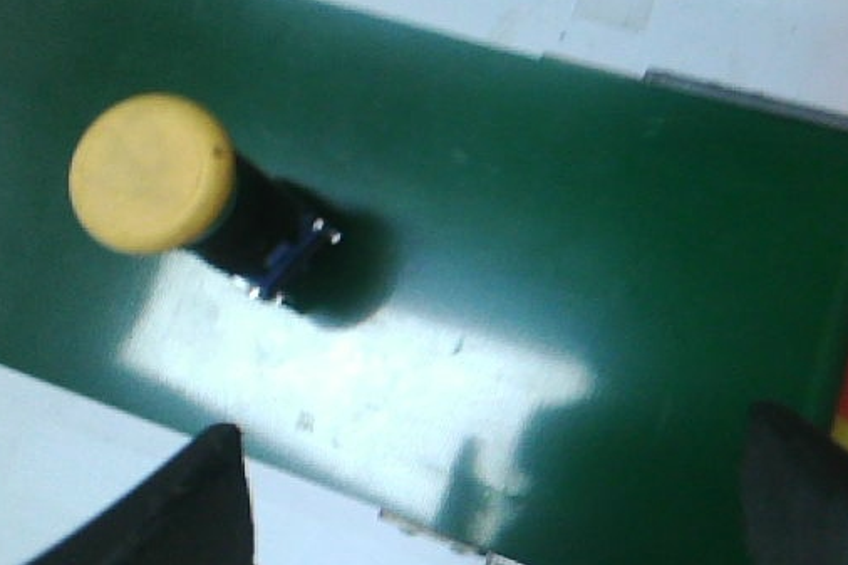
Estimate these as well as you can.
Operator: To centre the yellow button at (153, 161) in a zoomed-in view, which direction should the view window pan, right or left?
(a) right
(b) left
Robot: b
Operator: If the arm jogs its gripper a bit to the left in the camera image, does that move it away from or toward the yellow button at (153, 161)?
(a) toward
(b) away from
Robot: a
